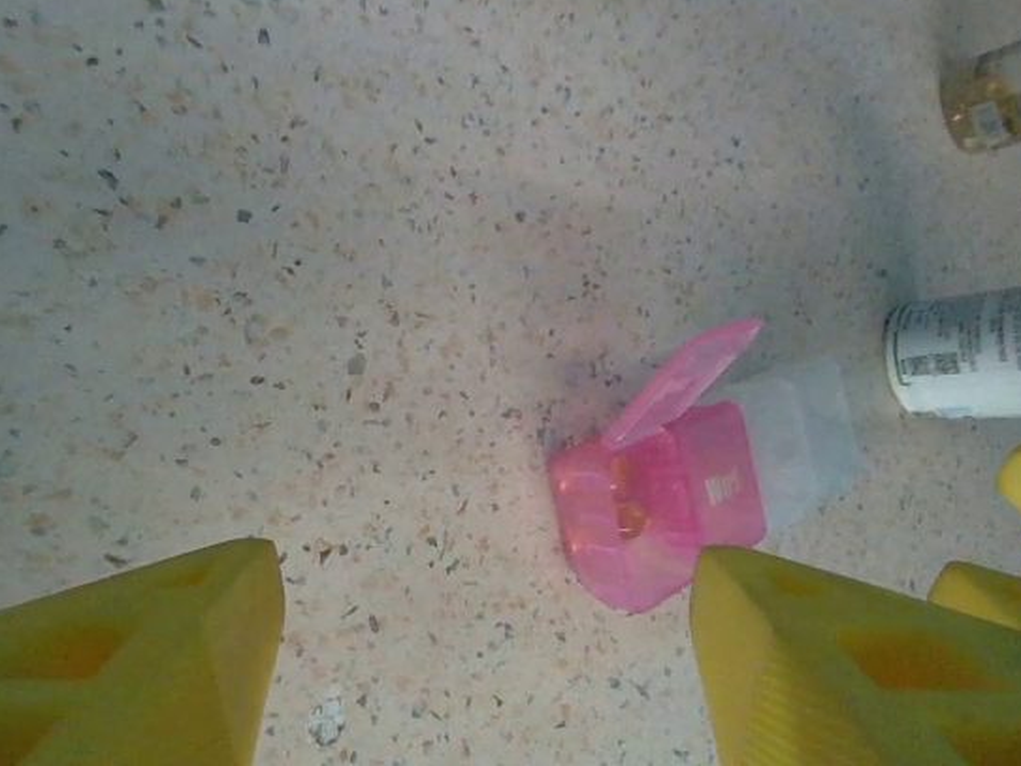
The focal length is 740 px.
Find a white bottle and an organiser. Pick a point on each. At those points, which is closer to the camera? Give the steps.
White bottle: at (984, 352), depth ≈ 27.4 cm
Organiser: at (682, 494), depth ≈ 18.4 cm
Compare the depths: 18.4 < 27.4
Closer: organiser
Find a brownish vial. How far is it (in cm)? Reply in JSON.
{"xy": [1008, 89], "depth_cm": 36.1}
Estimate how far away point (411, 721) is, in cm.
15.5
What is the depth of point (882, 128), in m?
0.336
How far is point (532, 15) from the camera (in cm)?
20.7
